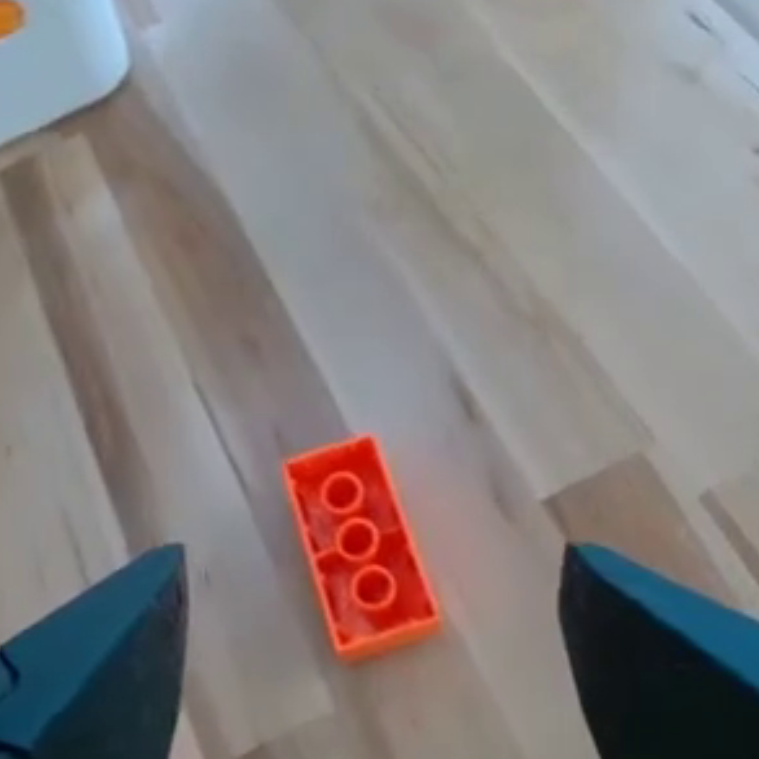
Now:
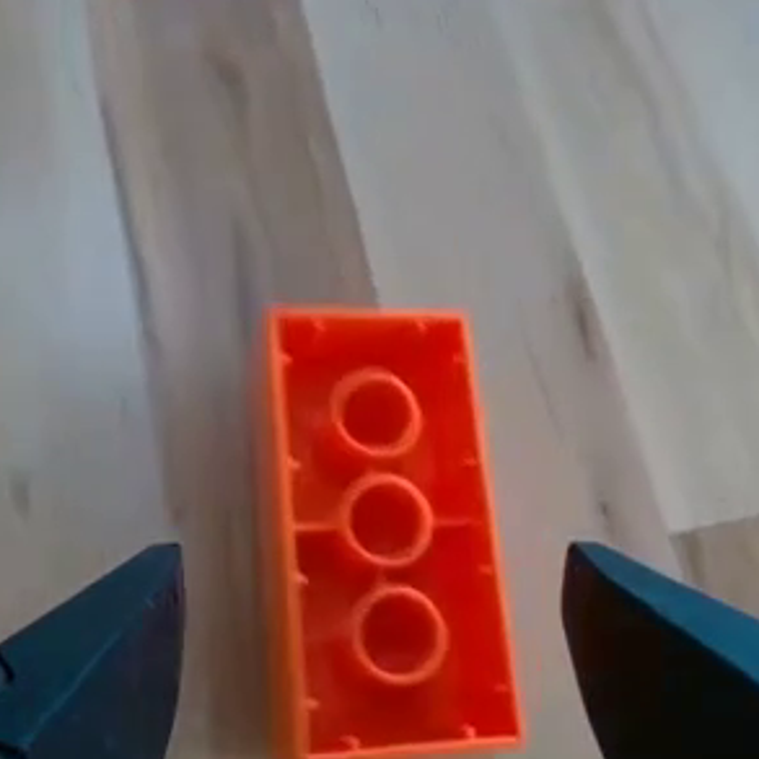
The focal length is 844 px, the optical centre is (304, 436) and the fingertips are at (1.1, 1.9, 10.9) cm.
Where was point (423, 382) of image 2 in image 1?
[361, 471]
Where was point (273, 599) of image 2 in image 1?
[314, 590]
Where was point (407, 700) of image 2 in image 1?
[384, 616]
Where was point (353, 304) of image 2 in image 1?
[324, 444]
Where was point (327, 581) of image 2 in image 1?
[335, 574]
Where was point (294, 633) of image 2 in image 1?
[324, 603]
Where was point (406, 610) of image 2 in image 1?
[375, 576]
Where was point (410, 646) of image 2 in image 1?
[380, 591]
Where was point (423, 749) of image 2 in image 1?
[392, 633]
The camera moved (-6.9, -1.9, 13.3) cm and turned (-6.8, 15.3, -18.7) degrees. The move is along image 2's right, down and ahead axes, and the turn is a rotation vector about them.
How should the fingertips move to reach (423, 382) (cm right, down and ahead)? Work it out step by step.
Same point in image 1: (361, 471)
Lens distortion: small
Corrected for the turn = (361, 471) rotated by (6.8, -15.3, 18.7) degrees = (139, 351)
Parallax in x = 139 - 423 = -284 px
Pixels from centre = 139 - 304 = -165 px
Depth = (focal length × move right - pixels from centre × move ahead) / parallax = (844 × (-6.9) - (-165) × 13.3) / (-284) = (-5823.6 - (-2194.5)) / (-284) = -3629.1 / (-284) = 12.8 cm
Right of the camera = (x - centre x) × depth / focal length = (423 - 304) × 12.8 / 844 = 1.8 cm
Down from the camera = (y - centre y) × depth / focal length = (382 - 436) × 12.8 / 844 = -0.8 cm
From the fingertips = (right, down, depth) - fingertips = (1.8, -0.8, 12.8) - (1.1, 1.9, 10.9) = (0.7, -2.7, 1.9) cm
Would closing now pinch that exact spot? no
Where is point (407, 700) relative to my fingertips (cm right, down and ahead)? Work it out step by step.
Same point in image 1: (384, 616)
Lens distortion: small
Corrected for the turn = (384, 616) rotated by (6.8, -15.3, 18.7) degrees = (115, 496)
Parallax in x = 115 - 407 = -292 px
Pixels from centre = 115 - 304 = -189 px
Depth = (focal length × move right - pixels from centre × move ahead) / parallax = (844 × (-6.9) - (-189) × 13.3) / (-292) = (-5823.6 - (-2513.7)) / (-292) = -3309.9 / (-292) = 11.3 cm
Right of the camera = (x - centre x) × depth / focal length = (407 - 304) × 11.3 / 844 = 1.4 cm
Down from the camera = (y - centre y) × depth / focal length = (700 - 436) × 11.3 / 844 = 3.5 cm
From the fingertips = (right, down, depth) - fingertips = (1.4, 3.5, 11.3) - (1.1, 1.9, 10.9) = (0.3, 1.6, 0.4) cm
Would closing now pinch that exact spot? maybe
